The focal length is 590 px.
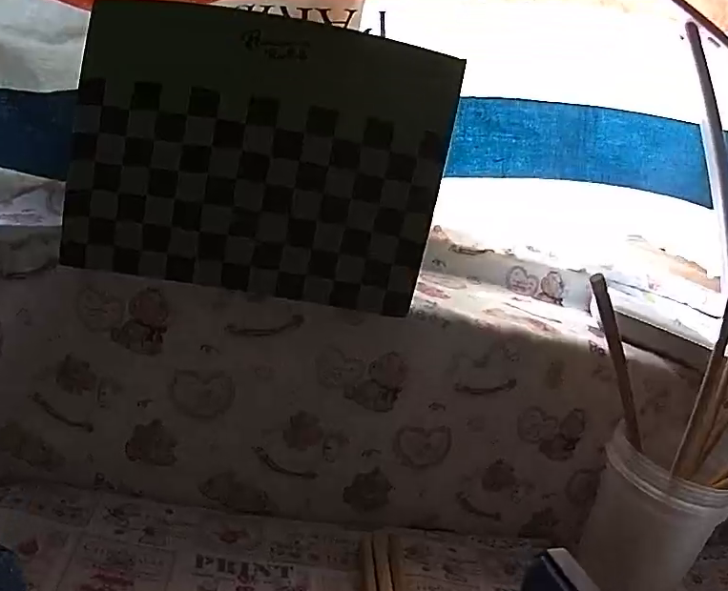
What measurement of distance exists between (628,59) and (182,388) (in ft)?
1.33

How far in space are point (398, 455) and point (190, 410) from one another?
124 millimetres

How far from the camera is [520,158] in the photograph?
428mm

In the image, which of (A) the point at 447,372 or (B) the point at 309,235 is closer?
(B) the point at 309,235

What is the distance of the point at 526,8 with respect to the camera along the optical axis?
15.78 inches

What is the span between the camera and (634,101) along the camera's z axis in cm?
41.8

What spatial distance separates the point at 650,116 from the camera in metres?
0.42

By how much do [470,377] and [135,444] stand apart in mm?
195

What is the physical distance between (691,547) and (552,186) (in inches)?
10.95

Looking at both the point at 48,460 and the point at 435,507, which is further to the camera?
the point at 435,507

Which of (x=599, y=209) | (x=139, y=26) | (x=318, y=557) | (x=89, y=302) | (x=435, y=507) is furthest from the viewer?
(x=599, y=209)

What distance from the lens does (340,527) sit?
0.34m

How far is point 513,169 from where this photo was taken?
1.414 feet

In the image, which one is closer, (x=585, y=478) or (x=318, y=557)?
(x=318, y=557)

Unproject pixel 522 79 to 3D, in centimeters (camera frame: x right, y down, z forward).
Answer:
(12.3, -16.5, 41.4)

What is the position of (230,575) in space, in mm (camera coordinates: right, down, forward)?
(-67, 144, 272)

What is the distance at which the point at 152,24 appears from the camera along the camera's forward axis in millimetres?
230

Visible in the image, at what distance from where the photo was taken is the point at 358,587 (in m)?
0.28

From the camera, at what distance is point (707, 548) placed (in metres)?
0.40

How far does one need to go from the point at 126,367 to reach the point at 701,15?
0.45 m

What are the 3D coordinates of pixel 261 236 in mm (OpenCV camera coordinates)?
(-47, -28, 268)

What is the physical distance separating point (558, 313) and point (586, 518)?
14.7cm

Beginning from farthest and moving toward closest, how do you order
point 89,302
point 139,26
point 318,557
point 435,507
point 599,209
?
point 599,209, point 435,507, point 318,557, point 89,302, point 139,26
